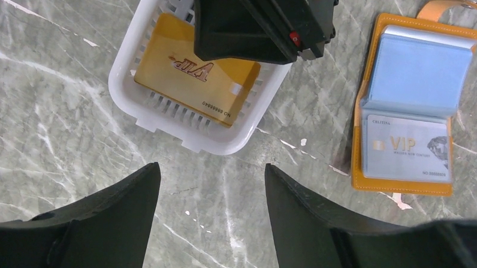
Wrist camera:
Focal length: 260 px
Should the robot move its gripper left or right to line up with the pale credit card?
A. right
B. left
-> A.
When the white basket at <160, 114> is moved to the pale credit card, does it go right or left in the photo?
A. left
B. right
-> B.
